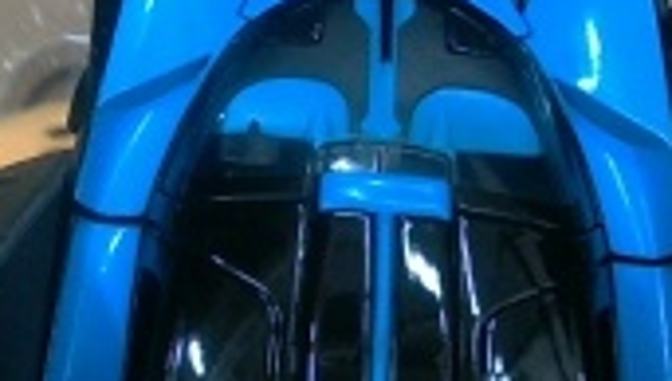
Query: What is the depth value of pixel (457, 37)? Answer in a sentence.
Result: The depth at pixel (457, 37) is 0.091 metres.
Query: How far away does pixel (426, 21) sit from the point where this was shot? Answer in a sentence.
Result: The camera is separated from pixel (426, 21) by 0.091 metres.
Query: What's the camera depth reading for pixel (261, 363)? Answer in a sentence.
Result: In this image, the depth of pixel (261, 363) is roughly 0.080 metres.
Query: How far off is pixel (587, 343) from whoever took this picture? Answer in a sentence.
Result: The range from the camera to pixel (587, 343) is 0.083 metres.
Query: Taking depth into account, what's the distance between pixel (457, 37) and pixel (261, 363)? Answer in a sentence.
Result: A string stretched from pixel (457, 37) to pixel (261, 363) would measure 0.039 metres.
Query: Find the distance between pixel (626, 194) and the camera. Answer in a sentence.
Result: Judging by eye, pixel (626, 194) is 0.085 metres from the camera.
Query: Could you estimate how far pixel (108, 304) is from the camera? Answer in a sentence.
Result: The image puts pixel (108, 304) at a depth of 0.079 metres.
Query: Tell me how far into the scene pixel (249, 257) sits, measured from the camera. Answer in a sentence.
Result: In camera coordinates, pixel (249, 257) has a depth of 0.084 metres.
